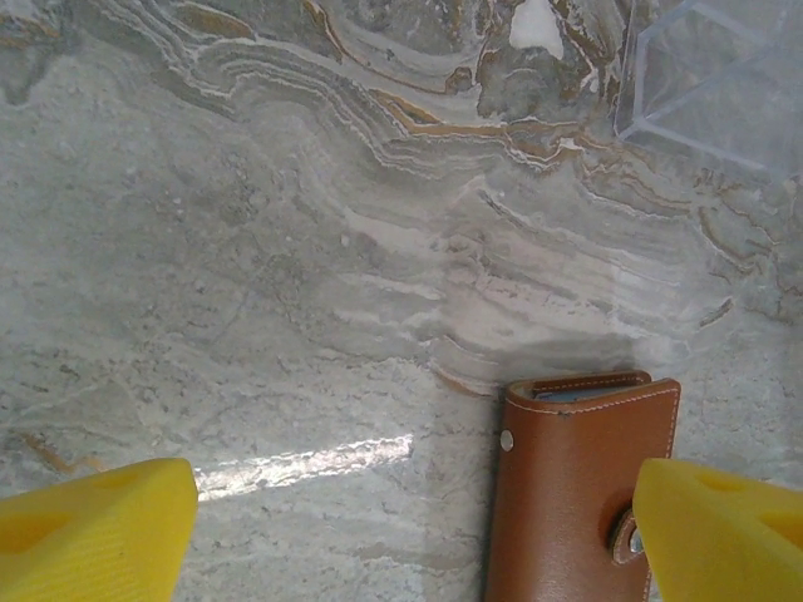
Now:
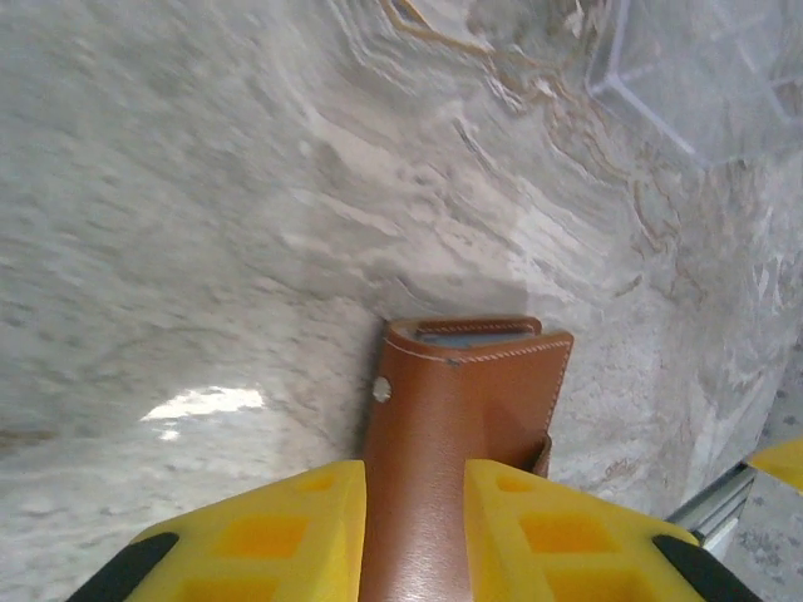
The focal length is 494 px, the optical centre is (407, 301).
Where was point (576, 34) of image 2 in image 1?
[594, 90]
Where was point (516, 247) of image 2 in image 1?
[566, 292]
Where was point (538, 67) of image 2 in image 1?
[559, 128]
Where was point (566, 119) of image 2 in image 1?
[600, 167]
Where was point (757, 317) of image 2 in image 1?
out of view
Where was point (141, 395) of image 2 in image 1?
[236, 450]
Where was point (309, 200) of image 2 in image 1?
[354, 281]
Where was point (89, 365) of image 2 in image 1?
[197, 428]
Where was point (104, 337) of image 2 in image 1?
[206, 406]
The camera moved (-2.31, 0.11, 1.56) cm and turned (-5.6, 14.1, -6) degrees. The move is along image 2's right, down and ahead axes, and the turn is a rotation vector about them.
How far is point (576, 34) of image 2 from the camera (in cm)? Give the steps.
In image 1: (594, 90)
Lens distortion: small
With the camera's turn undone = (594, 90) rotated by (5.6, -14.1, 6) degrees = (492, 61)
Disparity in x = 492 - 576 = -84 px
Pixels from centre = 492 - 407 = 85 px
Depth = (focal length * move right - pixels from centre * move ahead) / disparity = (494 * (-2.31) - 85 * 1.56) / (-84) = (-1141.14 - 132.6) / (-84) = -1273.74 / (-84) = 15.2 cm
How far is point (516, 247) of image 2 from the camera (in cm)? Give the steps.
In image 1: (566, 292)
Lens distortion: small
With the camera's turn undone = (566, 292) rotated by (5.6, -14.1, 6) degrees = (442, 255)
Disparity in x = 442 - 516 = -74 px
Pixels from centre = 442 - 407 = 35 px
Depth = (focal length * move right - pixels from centre * move ahead) / disparity = (494 * (-2.31) - 35 * 1.56) / (-74) = (-1141.14 - 54.6) / (-74) = -1195.74 / (-74) = 16.2 cm
